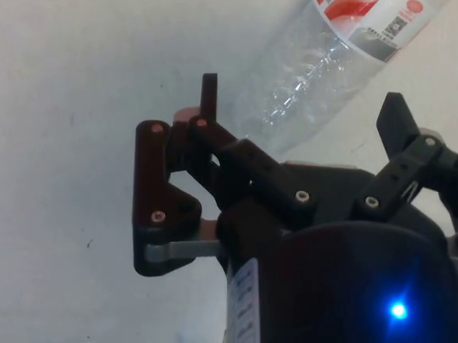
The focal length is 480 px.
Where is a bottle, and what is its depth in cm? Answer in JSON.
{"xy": [371, 9], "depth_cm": 29.7}
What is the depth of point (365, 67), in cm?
32.5
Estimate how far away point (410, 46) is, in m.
0.391
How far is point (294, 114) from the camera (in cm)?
35.8
